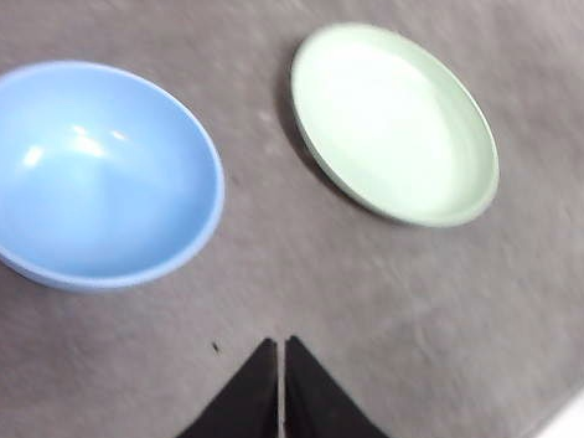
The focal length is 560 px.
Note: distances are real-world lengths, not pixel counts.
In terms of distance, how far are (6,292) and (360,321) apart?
22.1 cm

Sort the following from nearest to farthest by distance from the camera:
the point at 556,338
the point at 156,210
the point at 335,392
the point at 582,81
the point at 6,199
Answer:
the point at 335,392, the point at 6,199, the point at 156,210, the point at 556,338, the point at 582,81

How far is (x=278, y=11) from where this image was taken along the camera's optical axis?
0.507 meters

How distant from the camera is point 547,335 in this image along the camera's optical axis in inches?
18.25

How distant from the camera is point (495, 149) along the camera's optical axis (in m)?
0.509

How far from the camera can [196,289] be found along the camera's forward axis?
0.347 meters

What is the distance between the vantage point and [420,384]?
387 mm

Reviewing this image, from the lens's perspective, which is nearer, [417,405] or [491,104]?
[417,405]

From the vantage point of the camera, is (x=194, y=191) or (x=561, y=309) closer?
(x=194, y=191)

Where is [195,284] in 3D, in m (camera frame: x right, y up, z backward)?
(-0.060, -0.041, -0.348)

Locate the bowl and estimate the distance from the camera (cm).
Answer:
[84, 173], 33.8 cm

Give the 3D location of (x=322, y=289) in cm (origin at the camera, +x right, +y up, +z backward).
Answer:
(2.1, -4.9, -38.7)

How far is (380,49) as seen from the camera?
520 mm

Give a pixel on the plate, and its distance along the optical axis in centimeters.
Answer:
(396, 123), 50.1 centimeters

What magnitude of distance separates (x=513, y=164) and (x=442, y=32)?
16.7 centimetres

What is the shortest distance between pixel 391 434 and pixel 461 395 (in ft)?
0.229

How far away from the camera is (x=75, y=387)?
29.1cm

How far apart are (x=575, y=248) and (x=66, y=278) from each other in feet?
1.518

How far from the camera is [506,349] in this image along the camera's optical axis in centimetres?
43.7
